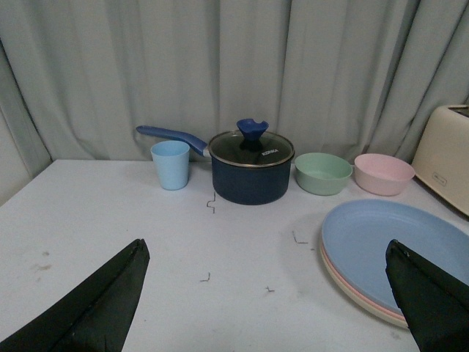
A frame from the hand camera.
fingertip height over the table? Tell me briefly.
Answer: I'd estimate 25.9 centimeters.
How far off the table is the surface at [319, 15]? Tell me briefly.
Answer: It's 32.2 centimeters up.
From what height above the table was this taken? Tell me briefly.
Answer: It's 32.9 centimeters up.
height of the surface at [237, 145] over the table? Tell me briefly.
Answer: It's 9.7 centimeters up.
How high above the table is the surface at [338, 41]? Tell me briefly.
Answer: Its height is 28.1 centimeters.
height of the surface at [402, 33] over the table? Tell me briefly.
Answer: It's 29.4 centimeters up.
